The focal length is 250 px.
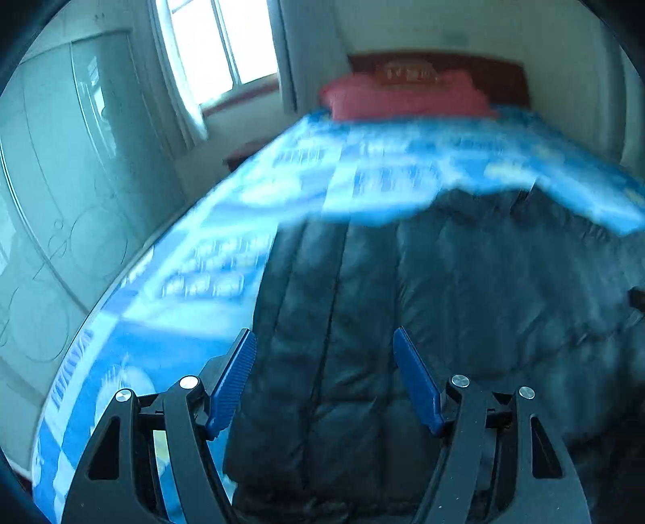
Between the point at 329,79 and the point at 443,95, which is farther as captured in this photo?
the point at 329,79

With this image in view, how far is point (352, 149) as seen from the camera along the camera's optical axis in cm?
56.9

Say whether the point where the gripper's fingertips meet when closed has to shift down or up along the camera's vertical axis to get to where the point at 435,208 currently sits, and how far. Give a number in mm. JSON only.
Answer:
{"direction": "up", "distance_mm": 99}

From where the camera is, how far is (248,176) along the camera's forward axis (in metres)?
0.579

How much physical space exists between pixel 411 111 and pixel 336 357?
107.6cm

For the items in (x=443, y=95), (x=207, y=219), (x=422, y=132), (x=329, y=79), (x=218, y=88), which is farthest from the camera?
(x=218, y=88)

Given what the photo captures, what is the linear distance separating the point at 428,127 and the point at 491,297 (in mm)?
733

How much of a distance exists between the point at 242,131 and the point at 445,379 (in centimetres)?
191.1

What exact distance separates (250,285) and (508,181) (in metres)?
0.427

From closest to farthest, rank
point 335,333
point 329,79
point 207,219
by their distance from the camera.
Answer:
point 335,333 → point 207,219 → point 329,79

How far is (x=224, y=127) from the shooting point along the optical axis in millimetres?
1545

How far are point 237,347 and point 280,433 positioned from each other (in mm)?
62

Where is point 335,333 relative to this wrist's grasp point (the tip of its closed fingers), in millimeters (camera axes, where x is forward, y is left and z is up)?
(26, -8, -8)

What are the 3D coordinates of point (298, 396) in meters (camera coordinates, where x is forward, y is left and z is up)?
(0.129, 0.014, -0.074)

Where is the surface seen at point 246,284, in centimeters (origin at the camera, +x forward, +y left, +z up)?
(25.4, 8.2, -1.8)

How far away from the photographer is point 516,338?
12.0 centimetres

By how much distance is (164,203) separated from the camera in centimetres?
174.4

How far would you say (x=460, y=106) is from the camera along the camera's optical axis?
796 millimetres

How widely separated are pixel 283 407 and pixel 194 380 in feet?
0.241

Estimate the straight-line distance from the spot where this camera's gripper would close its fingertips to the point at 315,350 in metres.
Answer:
0.026

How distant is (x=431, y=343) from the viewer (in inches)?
5.37

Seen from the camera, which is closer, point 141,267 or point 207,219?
point 141,267

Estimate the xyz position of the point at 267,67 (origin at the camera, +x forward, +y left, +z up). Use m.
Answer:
(1.289, 0.398, 1.417)

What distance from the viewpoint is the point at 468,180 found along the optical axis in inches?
13.16

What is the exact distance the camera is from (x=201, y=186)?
1.916 metres

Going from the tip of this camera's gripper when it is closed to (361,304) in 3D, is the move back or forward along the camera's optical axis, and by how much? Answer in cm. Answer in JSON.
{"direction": "forward", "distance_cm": 4.0}
